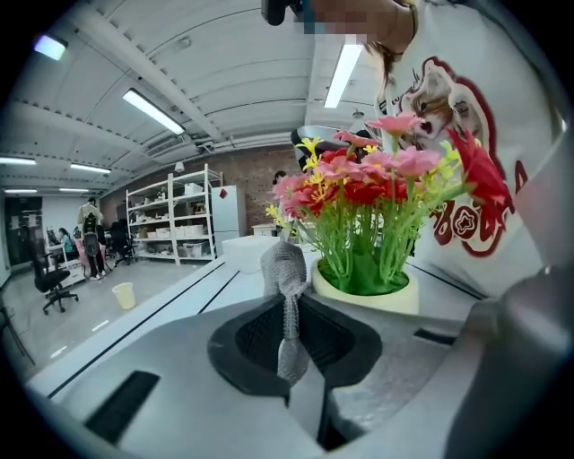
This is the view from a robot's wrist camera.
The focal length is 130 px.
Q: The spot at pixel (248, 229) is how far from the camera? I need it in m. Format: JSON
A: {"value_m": 3.02}
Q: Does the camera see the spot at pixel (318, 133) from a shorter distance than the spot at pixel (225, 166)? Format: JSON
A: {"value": true}
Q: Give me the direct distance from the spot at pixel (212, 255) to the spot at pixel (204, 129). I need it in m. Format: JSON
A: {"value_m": 2.58}
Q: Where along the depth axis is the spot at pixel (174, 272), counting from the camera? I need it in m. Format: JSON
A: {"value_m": 2.12}
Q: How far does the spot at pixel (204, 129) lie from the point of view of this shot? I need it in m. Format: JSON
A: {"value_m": 2.07}
